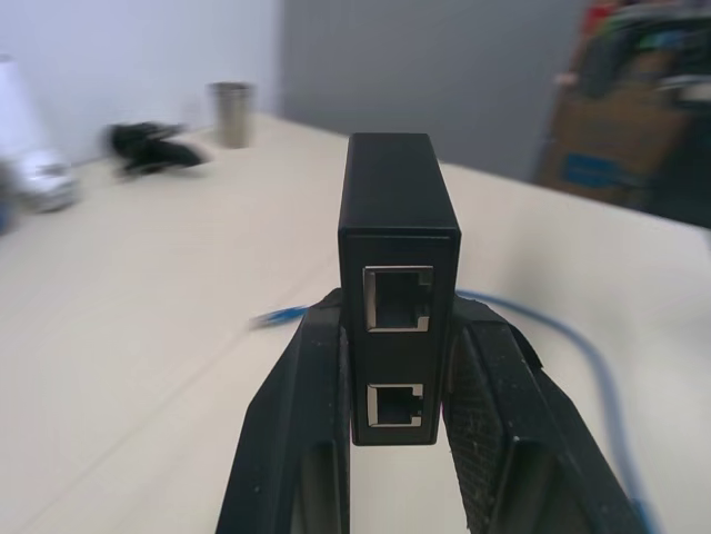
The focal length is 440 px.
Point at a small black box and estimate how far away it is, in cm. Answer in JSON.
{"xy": [398, 228], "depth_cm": 7.2}
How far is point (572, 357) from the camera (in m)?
0.360
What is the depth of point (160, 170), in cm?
62.1
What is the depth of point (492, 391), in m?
0.063
